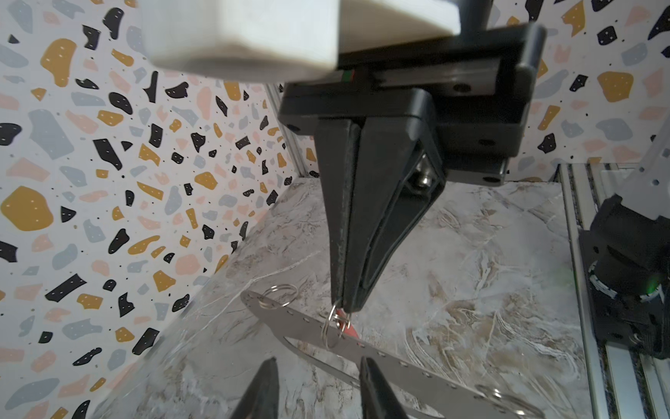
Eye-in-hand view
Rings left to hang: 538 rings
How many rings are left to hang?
There are 538 rings left to hang.
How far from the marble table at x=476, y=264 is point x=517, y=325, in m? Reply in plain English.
The straight-line distance between point x=517, y=325 and the marble table at x=476, y=264 is 0.117 meters.
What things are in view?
In view are black robot grippers, a flat grey bar with holes, thin metal rings, a small red item, a marble-patterned surface and a terrazzo-patterned backdrop.
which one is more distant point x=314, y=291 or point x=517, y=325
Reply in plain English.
Between point x=517, y=325 and point x=314, y=291, the one that lies farther from the camera is point x=314, y=291.
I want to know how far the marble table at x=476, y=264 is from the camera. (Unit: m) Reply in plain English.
Seen from the camera, the marble table at x=476, y=264 lies at a depth of 0.489 meters.
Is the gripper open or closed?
The one at the bottom edge looks open.
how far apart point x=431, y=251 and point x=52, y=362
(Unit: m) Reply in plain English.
The estimated distance from point x=52, y=362 to point x=431, y=251 is 0.733 meters.
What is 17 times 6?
17 times 6 is 102.
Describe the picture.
A black robot gripper reaches down to a small red item and thin metal rings by a long grey bar with holes, on a marble-patterned surface with a colourful speckled backdrop.
